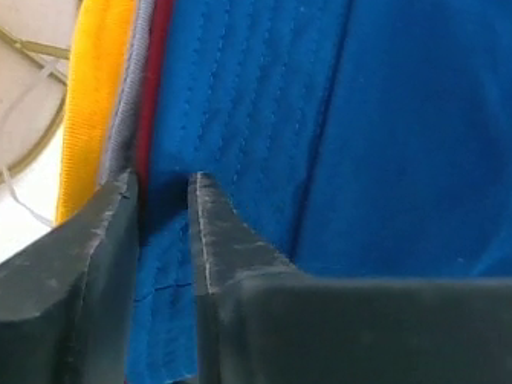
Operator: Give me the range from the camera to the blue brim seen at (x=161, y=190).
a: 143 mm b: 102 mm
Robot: a: 143 mm
